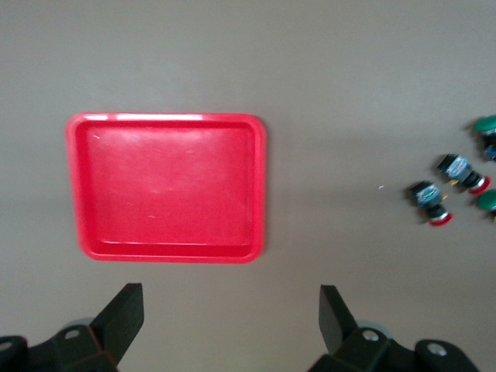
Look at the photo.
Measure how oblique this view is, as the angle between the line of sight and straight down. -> 12°.
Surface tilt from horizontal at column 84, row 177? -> 63°.
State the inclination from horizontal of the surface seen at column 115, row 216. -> 0°.
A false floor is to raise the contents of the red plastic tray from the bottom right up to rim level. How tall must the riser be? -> 29 mm.
